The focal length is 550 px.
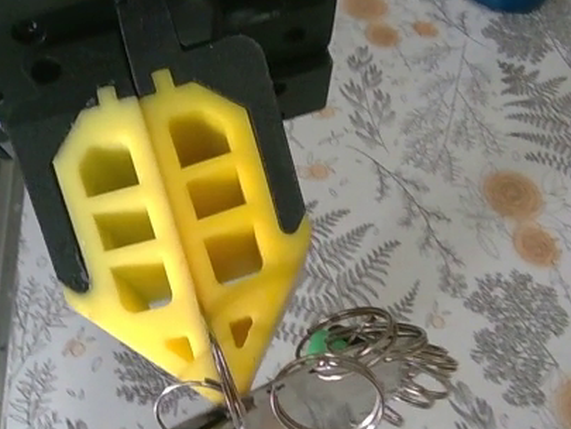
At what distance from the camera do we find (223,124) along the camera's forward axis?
110 millimetres

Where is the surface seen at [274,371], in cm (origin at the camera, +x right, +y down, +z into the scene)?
(-0.6, 8.5, 29.2)

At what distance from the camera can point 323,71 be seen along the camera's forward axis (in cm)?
15.7

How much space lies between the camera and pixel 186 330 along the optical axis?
0.350 ft

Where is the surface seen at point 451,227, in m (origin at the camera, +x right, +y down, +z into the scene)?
(0.105, 0.009, 0.362)

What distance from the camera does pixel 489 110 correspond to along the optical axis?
431 millimetres

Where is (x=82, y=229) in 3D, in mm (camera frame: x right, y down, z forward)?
(-40, 3, 105)

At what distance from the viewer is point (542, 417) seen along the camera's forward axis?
29.4cm

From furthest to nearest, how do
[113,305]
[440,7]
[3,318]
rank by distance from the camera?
[440,7] > [3,318] > [113,305]

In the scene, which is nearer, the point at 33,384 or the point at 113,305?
the point at 113,305

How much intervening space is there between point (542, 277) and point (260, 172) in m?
0.290

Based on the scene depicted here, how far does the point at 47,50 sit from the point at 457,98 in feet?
1.221

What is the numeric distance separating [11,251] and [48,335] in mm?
67

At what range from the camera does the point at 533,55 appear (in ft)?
1.558

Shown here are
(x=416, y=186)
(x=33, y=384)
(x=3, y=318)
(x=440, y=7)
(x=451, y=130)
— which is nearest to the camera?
(x=33, y=384)

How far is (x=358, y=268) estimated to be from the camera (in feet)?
1.105

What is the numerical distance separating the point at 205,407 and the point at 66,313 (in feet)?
0.313

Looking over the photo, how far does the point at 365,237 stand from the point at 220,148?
245 mm

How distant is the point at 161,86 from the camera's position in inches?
4.27

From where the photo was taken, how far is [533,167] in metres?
0.401

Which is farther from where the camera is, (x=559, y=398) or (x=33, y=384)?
(x=559, y=398)

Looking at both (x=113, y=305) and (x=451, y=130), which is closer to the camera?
(x=113, y=305)

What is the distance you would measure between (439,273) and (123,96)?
0.887 feet
